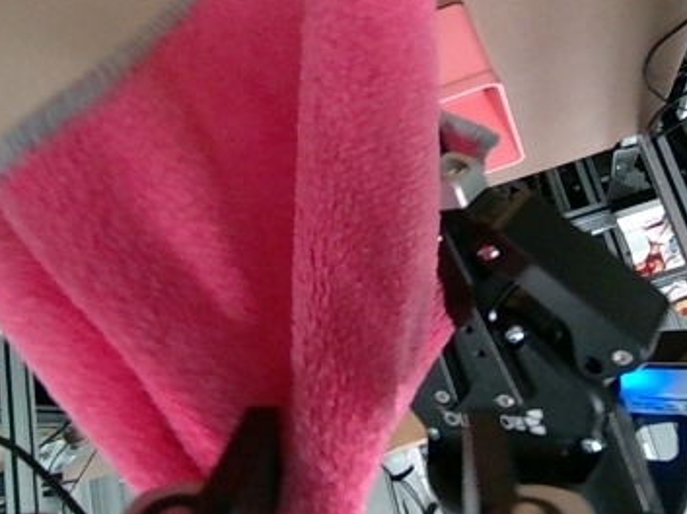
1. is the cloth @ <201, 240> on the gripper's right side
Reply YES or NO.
NO
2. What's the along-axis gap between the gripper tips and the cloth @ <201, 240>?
Approximately 8 millimetres
